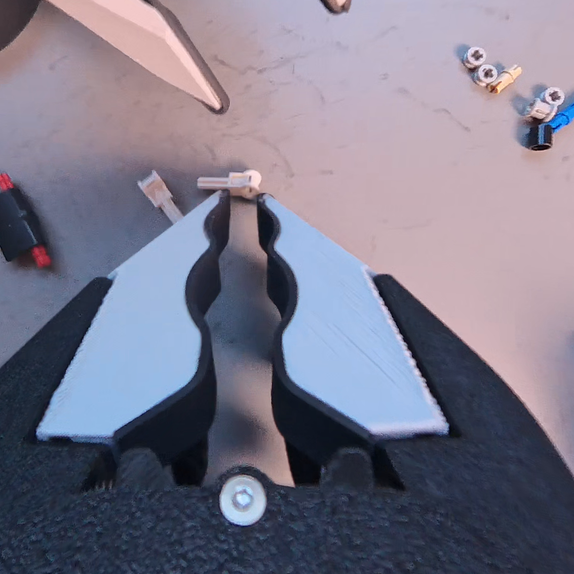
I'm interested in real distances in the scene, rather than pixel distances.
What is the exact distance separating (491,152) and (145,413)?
158mm

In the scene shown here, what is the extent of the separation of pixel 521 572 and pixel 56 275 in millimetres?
150

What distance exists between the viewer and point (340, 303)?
0.091 metres

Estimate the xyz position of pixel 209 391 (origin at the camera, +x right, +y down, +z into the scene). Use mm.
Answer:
(-15, 19, 78)

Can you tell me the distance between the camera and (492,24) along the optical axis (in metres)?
0.163

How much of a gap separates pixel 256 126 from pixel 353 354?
10.8cm

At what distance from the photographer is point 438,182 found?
0.161m

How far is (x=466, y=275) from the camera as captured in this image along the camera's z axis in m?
0.162

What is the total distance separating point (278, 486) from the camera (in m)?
0.057

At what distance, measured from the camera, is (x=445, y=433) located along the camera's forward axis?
0.070 m

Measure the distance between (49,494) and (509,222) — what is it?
0.550 ft

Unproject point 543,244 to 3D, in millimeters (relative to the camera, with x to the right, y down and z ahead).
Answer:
(96, -18, 165)

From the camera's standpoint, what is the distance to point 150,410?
67mm

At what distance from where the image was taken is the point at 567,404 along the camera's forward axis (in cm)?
16.6

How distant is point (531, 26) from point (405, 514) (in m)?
0.193

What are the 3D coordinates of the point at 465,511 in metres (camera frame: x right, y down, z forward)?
(0.023, 0.029, 0.061)

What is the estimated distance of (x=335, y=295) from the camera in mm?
93
